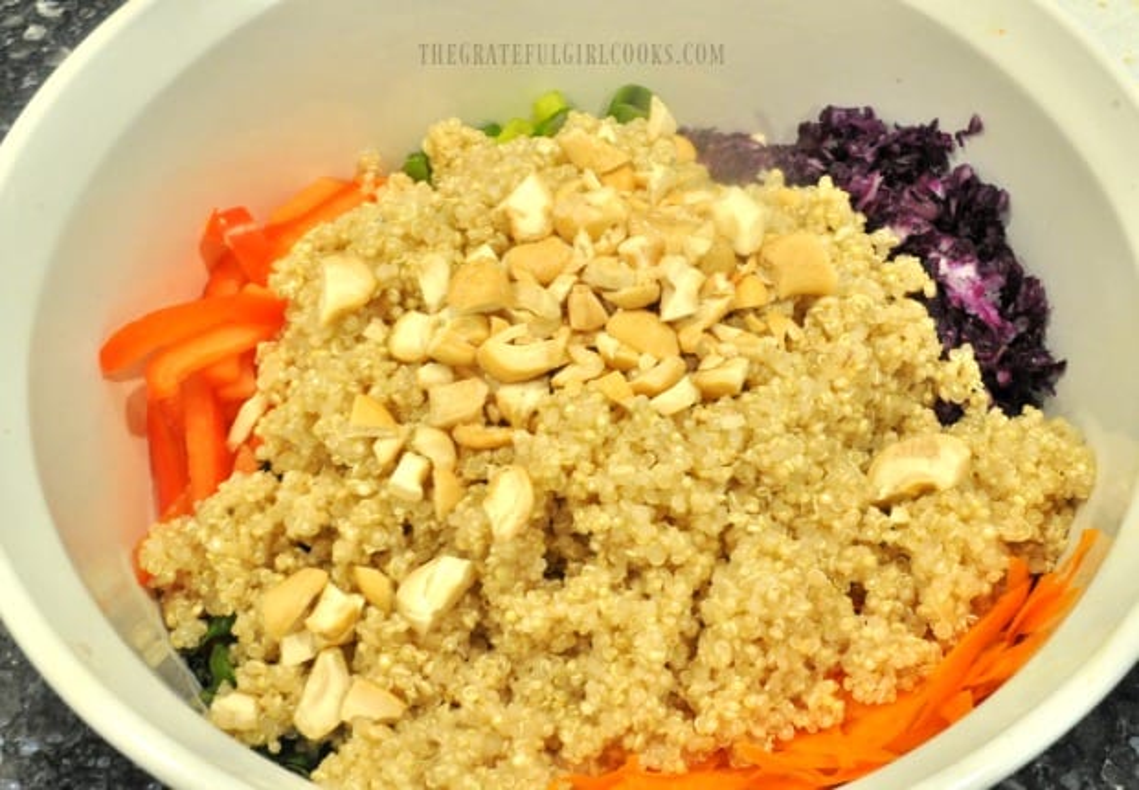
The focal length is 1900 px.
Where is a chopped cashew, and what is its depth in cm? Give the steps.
Pixel: (917, 467)
Edge pixels: (869, 482), (969, 451)
Span in the image = √((969 − 869)² + (482 − 451)²) = 105 px
True span ≈ 2.3 cm
Depth = focal length × true span / span in the image = 1900 × 2.3 / 105 = 41.6 cm
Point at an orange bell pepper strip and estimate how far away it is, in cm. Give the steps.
Pixel: (186, 326)
Edge pixels: (100, 353), (283, 300)
Span in the image = √((283 − 100)² + (353 − 300)²) = 191 px
True span ≈ 4.5 cm
Depth = focal length × true span / span in the image = 1900 × 4.5 / 191 = 44.8 cm
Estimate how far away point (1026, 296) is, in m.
0.465
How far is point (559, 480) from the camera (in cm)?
40.7
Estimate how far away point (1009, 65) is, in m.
0.461
